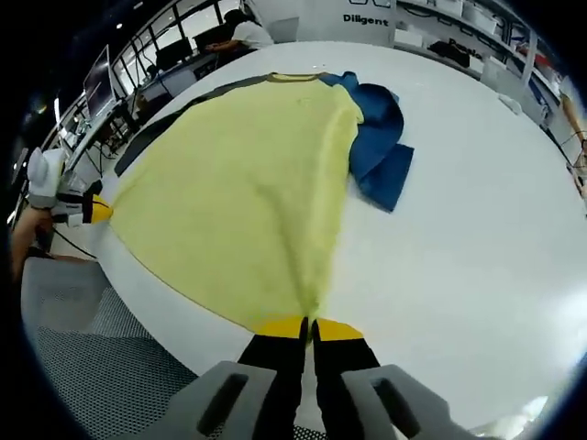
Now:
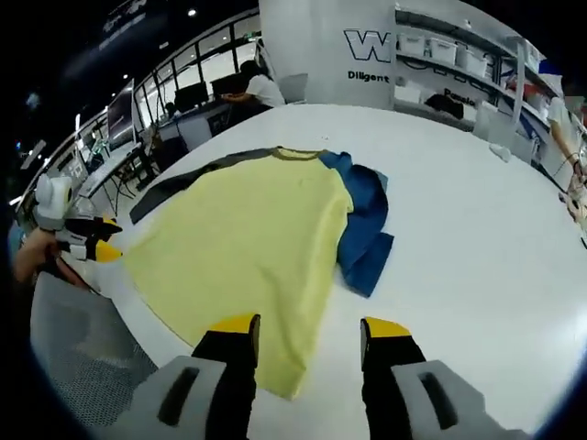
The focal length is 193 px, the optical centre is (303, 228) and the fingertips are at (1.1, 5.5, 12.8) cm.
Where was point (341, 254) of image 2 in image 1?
[354, 163]
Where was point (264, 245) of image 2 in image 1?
[261, 162]
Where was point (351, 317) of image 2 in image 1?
[373, 236]
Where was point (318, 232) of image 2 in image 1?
[325, 143]
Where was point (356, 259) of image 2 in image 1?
[372, 168]
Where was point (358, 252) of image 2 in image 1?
[373, 160]
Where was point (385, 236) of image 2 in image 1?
[403, 147]
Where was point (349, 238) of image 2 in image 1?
[362, 147]
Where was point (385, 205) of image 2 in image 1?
[400, 118]
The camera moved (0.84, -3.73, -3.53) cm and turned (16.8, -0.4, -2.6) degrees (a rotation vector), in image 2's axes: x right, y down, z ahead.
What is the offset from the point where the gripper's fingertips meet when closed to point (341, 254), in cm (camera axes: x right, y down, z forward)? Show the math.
Match in image 1: (354, 163)
Lens distortion: too large to triangulate
Estimated depth ≈ 21.8 cm
Right of the camera = (x - centre x) · depth / focal length = (341 - 303) · 21.8 / 193 = 4.3 cm
Down from the camera = (y - centre y) · depth / focal length = (254 - 228) · 21.8 / 193 = 2.9 cm
Offset = (right, down, depth) - fingertips = (4.3, 2.9, 21.8) - (1.1, 5.5, 12.8) = (3.2, -2.6, 9.0) cm
Between the fingers? no
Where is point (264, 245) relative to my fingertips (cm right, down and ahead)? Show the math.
Match in image 1: (261, 162)
Lens distortion: too large to triangulate
Estimated depth ≈ 24.6 cm
Right of the camera = (x - centre x) · depth / focal length = (264 - 303) · 24.6 / 193 = -5.0 cm
Down from the camera = (y - centre y) · depth / focal length = (245 - 228) · 24.6 / 193 = 2.2 cm
Offset = (right, down, depth) - fingertips = (-5.0, 2.2, 24.6) - (1.1, 5.5, 12.8) = (-6.1, -3.3, 11.8) cm
Between the fingers? no
